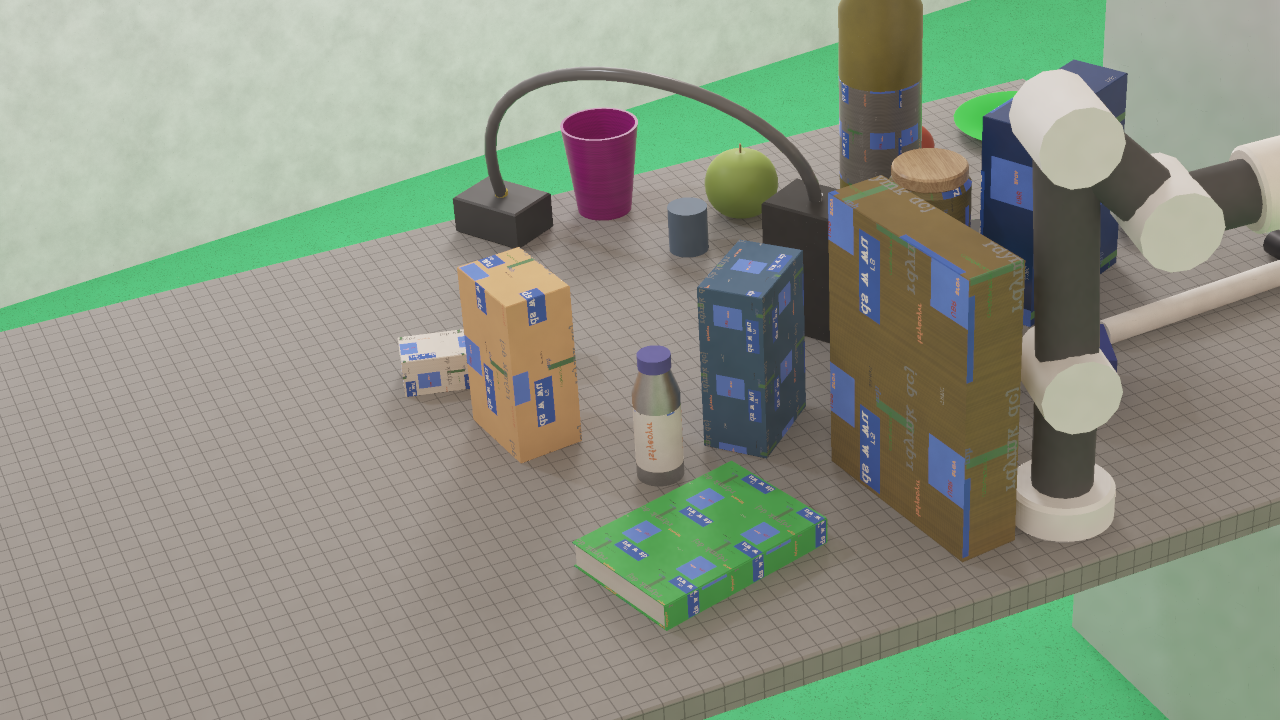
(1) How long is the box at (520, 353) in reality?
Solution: about 0.19 m
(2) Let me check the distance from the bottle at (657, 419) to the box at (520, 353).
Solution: about 0.14 m
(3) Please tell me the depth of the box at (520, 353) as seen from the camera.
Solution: about 2.01 m
